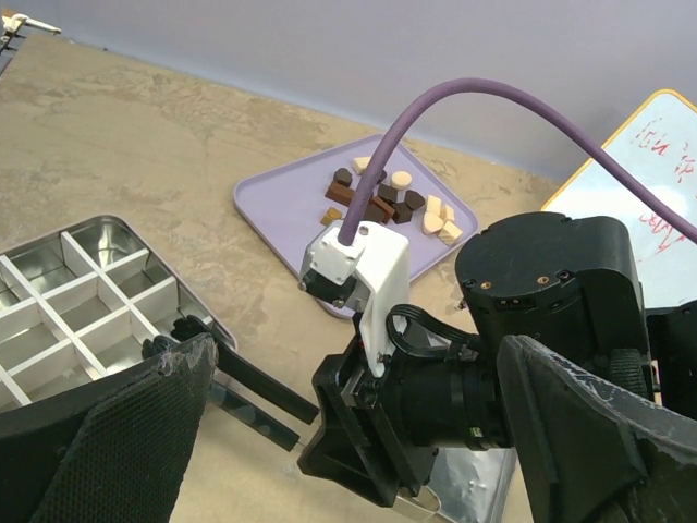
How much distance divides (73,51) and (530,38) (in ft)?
2.032

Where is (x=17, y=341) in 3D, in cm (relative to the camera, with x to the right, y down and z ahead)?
(-25.4, 6.2, 38.3)

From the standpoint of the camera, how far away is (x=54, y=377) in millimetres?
379

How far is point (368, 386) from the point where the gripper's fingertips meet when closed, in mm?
95

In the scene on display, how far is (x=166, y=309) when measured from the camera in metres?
0.430

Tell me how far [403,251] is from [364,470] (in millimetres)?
142

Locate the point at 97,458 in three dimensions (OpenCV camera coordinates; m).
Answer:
(-0.047, 0.037, 0.092)

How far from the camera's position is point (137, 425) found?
105 millimetres

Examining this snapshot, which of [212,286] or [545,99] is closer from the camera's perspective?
[212,286]

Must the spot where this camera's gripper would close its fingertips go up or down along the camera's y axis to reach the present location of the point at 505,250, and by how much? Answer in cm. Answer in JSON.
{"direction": "up", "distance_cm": 3.1}

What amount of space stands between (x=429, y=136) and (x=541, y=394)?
0.728 metres

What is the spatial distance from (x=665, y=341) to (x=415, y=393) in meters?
0.124

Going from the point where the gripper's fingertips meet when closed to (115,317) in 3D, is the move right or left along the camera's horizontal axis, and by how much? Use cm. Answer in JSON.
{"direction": "left", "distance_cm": 18.6}

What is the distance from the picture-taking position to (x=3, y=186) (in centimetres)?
47.8

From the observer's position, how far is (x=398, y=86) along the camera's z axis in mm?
723

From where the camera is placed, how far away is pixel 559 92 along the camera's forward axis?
2.408 ft

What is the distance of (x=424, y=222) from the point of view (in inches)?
25.00

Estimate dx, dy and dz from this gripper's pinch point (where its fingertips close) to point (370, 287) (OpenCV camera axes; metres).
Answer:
(0.005, -0.014, 0.078)

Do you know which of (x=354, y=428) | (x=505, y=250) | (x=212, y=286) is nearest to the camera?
(x=505, y=250)

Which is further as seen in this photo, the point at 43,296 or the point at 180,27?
the point at 180,27

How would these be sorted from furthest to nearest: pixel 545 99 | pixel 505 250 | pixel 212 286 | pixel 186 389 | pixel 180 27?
pixel 545 99 > pixel 180 27 > pixel 212 286 > pixel 505 250 > pixel 186 389

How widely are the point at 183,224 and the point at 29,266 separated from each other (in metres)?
0.147

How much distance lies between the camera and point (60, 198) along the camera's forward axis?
49.0 centimetres

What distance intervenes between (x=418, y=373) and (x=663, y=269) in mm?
603

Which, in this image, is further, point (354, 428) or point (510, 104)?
point (510, 104)

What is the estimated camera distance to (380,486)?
269mm

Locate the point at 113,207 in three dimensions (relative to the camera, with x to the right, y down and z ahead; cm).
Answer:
(-24.0, -5.5, 50.4)
